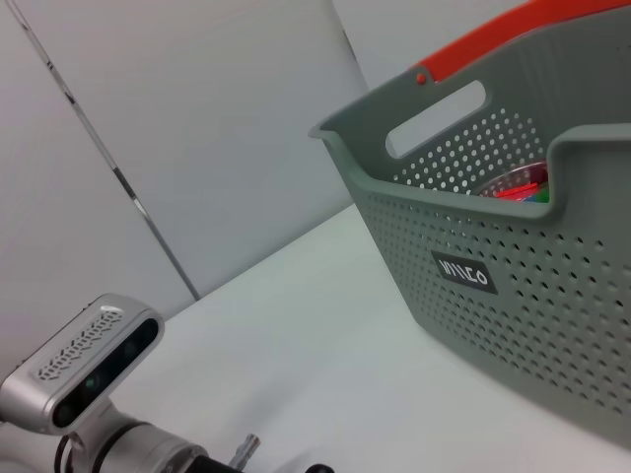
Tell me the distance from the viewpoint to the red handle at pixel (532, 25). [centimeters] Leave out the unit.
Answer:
52.0
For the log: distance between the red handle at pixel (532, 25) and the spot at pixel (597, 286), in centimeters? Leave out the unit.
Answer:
33.7
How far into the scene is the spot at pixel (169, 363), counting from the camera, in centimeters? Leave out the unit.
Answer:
71.6
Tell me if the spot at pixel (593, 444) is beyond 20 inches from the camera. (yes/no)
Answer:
no
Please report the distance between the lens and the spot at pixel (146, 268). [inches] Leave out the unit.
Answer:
33.6
